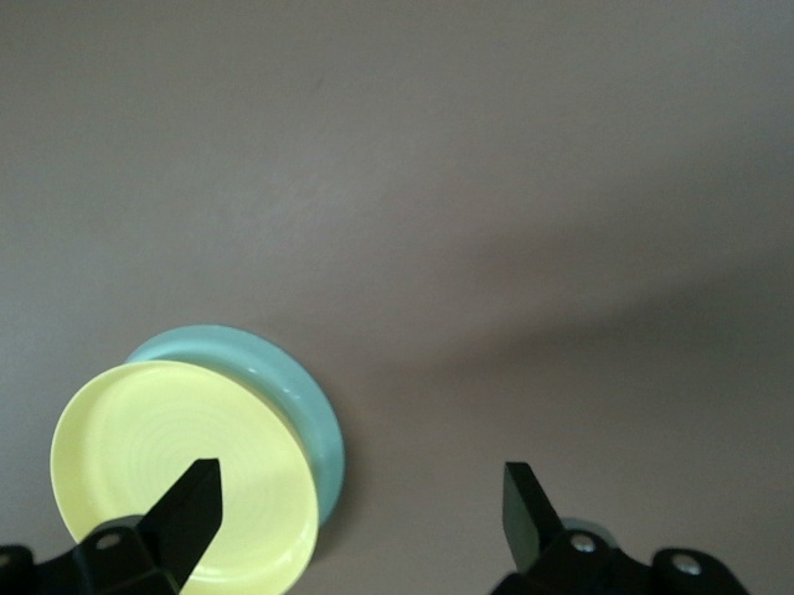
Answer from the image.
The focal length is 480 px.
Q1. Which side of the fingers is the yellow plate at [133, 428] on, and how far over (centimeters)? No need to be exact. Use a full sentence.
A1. Relative to the jaws, the side-to-side position of the yellow plate is 16 centimeters to the left.

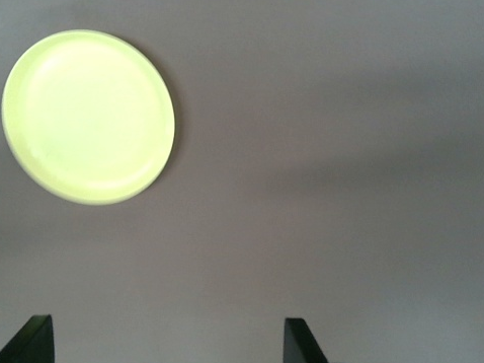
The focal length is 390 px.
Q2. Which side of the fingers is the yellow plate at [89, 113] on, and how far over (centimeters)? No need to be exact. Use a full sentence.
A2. Relative to the jaws, the side-to-side position of the yellow plate is 11 centimeters to the left.

